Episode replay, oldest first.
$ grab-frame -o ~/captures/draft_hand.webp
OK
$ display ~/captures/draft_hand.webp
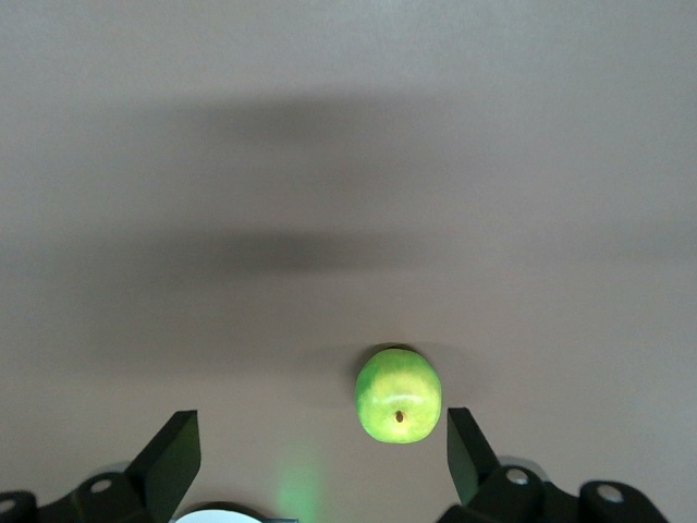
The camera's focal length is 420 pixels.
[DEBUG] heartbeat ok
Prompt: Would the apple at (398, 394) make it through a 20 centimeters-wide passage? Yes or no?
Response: Yes

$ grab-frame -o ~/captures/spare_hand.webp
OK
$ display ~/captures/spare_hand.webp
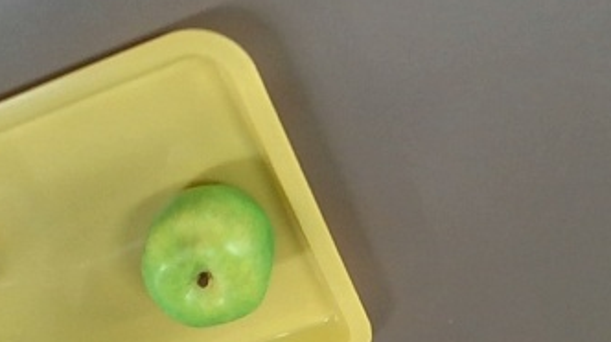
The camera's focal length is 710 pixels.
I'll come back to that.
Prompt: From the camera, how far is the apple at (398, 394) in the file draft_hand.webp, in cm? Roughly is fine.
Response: 36 centimeters

